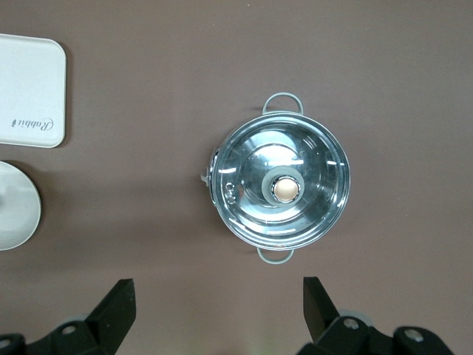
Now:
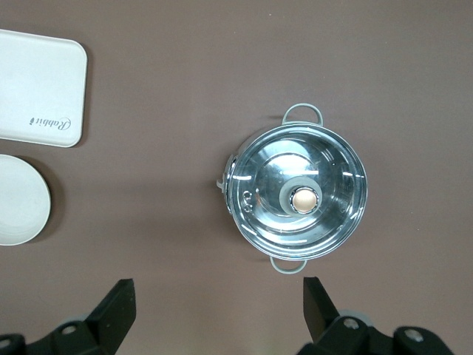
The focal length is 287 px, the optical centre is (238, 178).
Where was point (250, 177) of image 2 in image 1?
[235, 169]
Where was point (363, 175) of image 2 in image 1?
[345, 162]
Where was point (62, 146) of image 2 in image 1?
[46, 147]
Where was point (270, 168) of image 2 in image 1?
[257, 160]
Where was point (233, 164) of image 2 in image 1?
[216, 156]
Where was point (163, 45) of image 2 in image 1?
[142, 41]
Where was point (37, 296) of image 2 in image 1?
[30, 297]
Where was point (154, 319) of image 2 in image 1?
[148, 314]
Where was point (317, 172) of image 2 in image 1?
[302, 162]
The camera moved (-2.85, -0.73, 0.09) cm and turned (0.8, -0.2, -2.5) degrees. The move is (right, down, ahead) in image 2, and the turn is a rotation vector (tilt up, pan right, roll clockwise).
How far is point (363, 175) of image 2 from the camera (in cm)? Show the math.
Match in image 1: (345, 162)
Lens distortion: small
Corrected for the turn = (345, 162) rotated by (-0.8, 0.2, 2.5) degrees = (347, 171)
Parallax in x = 347 − 363 = -16 px
Pixels from centre = 347 − 238 = 109 px
Depth = (focal length × move right − pixels from centre × move ahead) / parallax = (287 × (-2.85) − 109 × 0.09) / (-16) = (-817.95 − 9.81) / (-16) = -827.76 / (-16) = 51.7 cm
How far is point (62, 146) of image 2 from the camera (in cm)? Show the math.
Match in image 1: (46, 147)
Lens distortion: small
Corrected for the turn = (46, 147) rotated by (-0.8, 0.2, 2.5) degrees = (49, 143)
Parallax in x = 49 − 62 = -13 px
Pixels from centre = 49 − 238 = -189 px
Depth = (focal length × move right − pixels from centre × move ahead) / parallax = (287 × (-2.85) − (-189) × 0.09) / (-13) = (-817.95 − (-17.01)) / (-13) = -800.94 / (-13) = 61.6 cm
